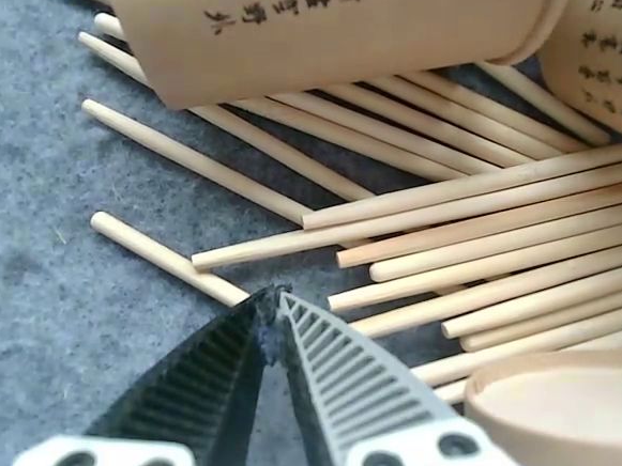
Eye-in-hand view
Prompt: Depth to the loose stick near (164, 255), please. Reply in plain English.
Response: 13.5 cm from the camera.

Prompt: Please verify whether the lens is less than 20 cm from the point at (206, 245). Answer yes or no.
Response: yes

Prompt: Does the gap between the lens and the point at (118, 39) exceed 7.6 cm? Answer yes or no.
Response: yes

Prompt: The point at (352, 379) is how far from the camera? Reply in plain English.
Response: Roughly 9.2 cm.

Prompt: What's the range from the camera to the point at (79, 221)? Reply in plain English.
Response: Around 13.9 cm.

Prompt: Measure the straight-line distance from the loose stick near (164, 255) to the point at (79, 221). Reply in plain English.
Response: Close to 2.7 cm.

